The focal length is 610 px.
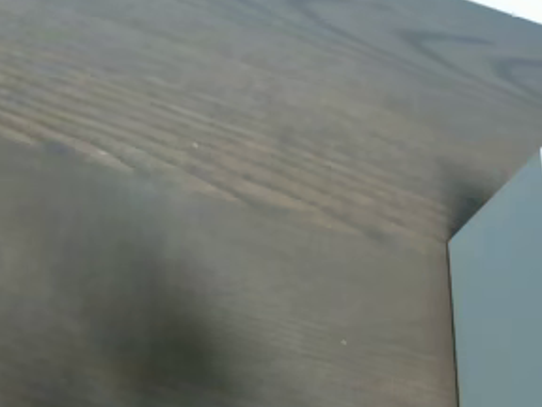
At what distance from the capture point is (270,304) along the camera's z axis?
0.367 metres

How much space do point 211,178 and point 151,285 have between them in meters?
0.094

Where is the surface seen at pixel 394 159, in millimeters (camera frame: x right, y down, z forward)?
(92, -33, 478)

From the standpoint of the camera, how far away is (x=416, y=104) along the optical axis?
526 mm

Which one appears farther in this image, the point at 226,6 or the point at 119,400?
the point at 226,6

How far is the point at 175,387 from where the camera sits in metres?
0.317

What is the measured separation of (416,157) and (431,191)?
33mm

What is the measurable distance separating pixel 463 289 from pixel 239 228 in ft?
0.486

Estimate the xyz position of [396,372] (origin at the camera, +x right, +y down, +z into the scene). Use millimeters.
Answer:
(74, 100, 366)

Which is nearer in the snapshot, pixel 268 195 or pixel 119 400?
pixel 119 400

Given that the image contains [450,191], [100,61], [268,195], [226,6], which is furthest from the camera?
[226,6]

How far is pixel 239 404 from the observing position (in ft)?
1.060

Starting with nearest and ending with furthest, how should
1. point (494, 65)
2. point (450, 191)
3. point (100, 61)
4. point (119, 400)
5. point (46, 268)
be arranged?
point (119, 400), point (46, 268), point (100, 61), point (450, 191), point (494, 65)

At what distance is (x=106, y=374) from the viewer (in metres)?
0.309

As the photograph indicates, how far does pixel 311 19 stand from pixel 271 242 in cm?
24.7

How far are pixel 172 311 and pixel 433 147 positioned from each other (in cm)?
26.3

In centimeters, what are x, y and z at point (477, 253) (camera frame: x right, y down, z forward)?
(12.9, 3.2, 39.9)

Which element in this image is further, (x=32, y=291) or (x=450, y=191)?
(x=450, y=191)

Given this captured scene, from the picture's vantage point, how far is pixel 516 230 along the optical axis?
360mm

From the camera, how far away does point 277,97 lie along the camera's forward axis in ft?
1.569

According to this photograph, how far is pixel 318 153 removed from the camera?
0.456 m

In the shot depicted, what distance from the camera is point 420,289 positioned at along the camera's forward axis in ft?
1.344

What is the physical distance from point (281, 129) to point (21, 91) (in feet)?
0.608
